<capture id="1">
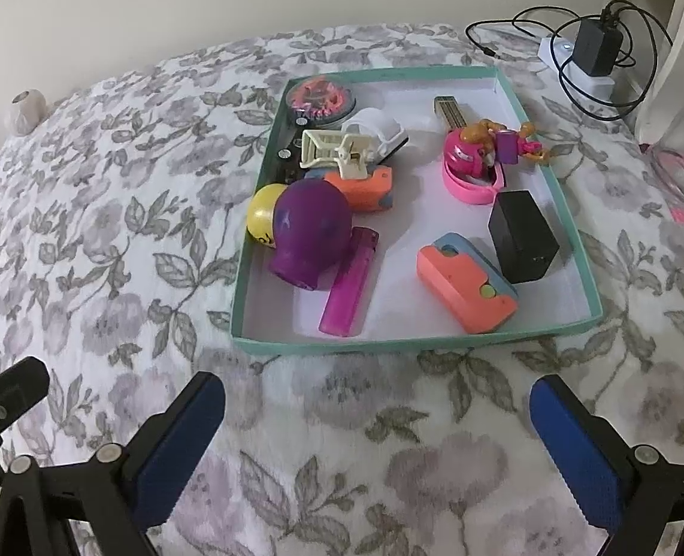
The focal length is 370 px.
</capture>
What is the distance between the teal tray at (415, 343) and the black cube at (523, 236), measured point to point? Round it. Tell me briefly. That's roughly 10cm.
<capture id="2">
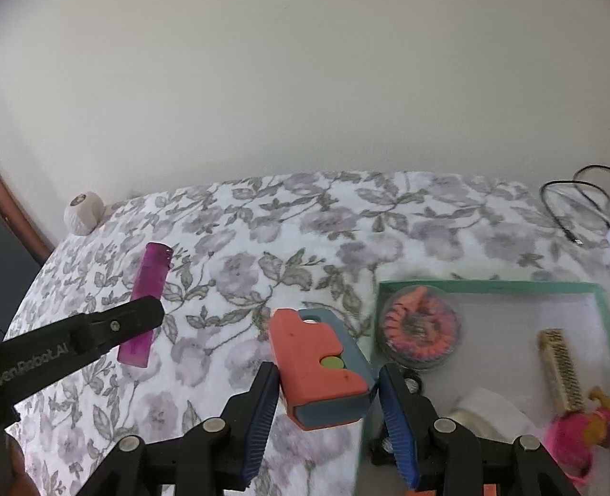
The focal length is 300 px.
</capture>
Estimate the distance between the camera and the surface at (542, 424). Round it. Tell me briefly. 14cm.
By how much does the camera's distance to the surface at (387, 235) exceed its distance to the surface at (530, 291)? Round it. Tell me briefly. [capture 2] Approximately 11cm.
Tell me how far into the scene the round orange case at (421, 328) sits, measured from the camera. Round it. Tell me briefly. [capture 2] 21cm from the camera.
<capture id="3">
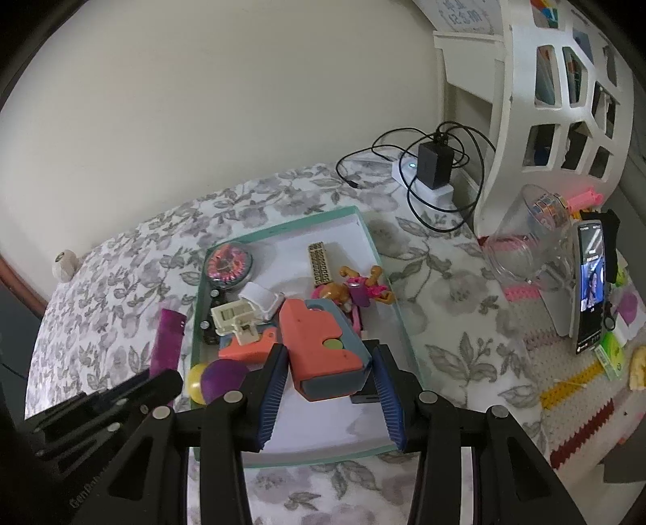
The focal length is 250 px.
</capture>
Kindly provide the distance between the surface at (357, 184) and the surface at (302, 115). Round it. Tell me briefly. That's roughly 21cm.
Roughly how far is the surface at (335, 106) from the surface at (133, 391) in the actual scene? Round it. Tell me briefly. Roughly 55cm.
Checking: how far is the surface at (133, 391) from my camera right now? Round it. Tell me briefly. About 10cm.
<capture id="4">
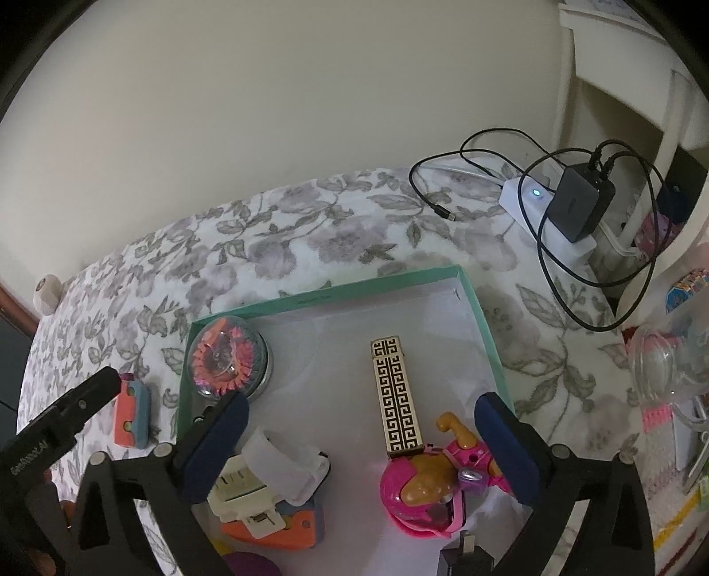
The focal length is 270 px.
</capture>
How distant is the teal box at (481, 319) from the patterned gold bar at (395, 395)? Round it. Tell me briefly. I'd say 8cm.
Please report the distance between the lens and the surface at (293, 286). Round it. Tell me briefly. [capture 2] It's roughly 31cm from the lens.
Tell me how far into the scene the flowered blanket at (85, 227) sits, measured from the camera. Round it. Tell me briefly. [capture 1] I'd estimate 35cm.
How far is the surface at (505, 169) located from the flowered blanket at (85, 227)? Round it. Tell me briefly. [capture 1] About 44cm apart.
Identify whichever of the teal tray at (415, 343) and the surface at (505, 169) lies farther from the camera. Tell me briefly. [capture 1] The surface at (505, 169), it's more distant.
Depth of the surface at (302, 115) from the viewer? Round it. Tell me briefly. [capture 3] Depth: 43cm.
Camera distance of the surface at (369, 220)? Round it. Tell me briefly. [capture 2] Close to 35cm.
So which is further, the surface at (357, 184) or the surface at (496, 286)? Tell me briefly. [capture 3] The surface at (357, 184).
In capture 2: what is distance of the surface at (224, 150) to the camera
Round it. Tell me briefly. Somewhere near 51cm.
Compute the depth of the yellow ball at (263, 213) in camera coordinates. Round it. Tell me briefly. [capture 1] Its depth is about 25cm.
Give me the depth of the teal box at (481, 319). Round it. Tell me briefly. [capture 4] Its depth is about 17cm.
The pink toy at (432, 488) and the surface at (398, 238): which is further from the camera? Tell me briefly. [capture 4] The surface at (398, 238).
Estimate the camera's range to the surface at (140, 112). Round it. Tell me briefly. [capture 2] Roughly 50cm from the viewpoint.
